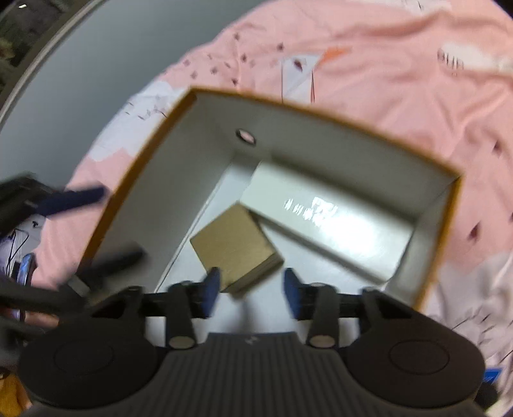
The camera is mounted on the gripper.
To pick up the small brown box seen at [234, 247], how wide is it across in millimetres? 57 millimetres
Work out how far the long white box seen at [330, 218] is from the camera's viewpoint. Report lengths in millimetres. 195 millimetres
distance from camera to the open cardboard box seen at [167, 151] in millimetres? 188 millimetres
